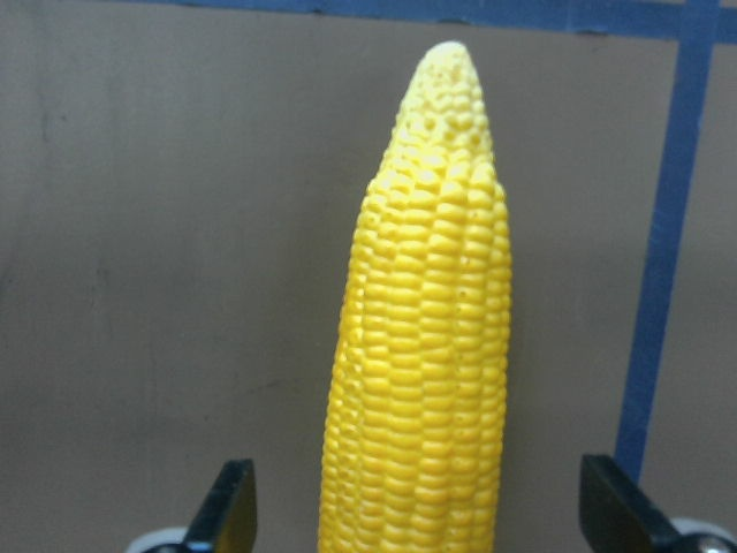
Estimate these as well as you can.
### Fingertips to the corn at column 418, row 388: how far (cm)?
4.6

